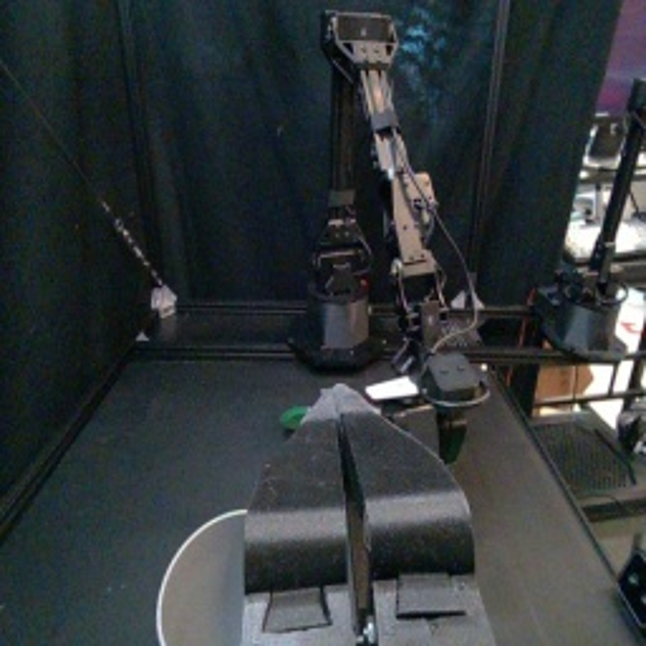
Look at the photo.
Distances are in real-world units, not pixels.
The estimated distance from point (x=39, y=71) to point (x=79, y=190) is 157 mm.
The depth of point (x=119, y=465) is 643 mm.
The segment joining point (x=271, y=288) and point (x=185, y=475) has a length of 545 mm.
The z-distance from the camera to point (x=39, y=71) is 655 mm.
Relative to the camera, point (x=79, y=23) is deeper than point (x=185, y=475) by 132 mm.
The distance between the lens and point (x=309, y=203) is 1027 mm.
Point (x=271, y=288) is at a depth of 1100 mm.
